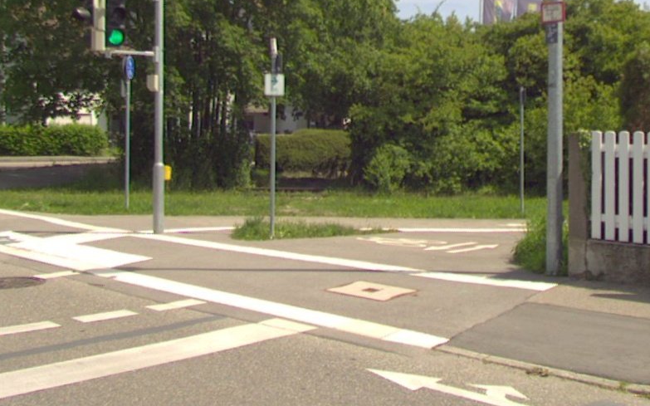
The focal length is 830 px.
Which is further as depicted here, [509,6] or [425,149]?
[509,6]

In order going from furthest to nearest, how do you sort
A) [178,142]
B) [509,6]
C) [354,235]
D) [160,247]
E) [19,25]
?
[509,6]
[178,142]
[19,25]
[354,235]
[160,247]

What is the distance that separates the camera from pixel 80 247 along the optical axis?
11.2m

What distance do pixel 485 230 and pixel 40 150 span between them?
34922 mm

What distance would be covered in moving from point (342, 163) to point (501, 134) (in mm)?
7939

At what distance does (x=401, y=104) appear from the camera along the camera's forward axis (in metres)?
23.4

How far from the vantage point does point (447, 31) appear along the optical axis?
24112 millimetres

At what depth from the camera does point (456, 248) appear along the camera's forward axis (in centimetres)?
1124

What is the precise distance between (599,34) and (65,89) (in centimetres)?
1512

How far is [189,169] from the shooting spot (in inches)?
912

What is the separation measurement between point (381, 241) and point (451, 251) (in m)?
1.60

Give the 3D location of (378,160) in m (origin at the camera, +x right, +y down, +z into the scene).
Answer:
(1.46, -1.11, 22.22)

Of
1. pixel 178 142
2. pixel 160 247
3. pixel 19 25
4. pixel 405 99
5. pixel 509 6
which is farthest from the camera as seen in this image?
pixel 509 6

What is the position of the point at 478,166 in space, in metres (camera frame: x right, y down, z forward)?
(4.09, -0.95, 21.82)

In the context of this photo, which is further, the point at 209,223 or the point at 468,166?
the point at 468,166

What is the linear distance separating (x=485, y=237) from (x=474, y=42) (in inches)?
493

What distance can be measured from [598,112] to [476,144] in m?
3.48

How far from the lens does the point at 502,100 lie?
76.3ft

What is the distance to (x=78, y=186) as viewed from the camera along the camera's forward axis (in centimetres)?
2196

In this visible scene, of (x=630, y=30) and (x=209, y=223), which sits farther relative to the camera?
(x=630, y=30)

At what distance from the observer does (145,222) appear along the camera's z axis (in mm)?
14431

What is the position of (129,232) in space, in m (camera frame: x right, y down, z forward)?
(-2.87, 0.41, 12.51)

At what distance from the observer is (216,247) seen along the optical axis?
10.8 m
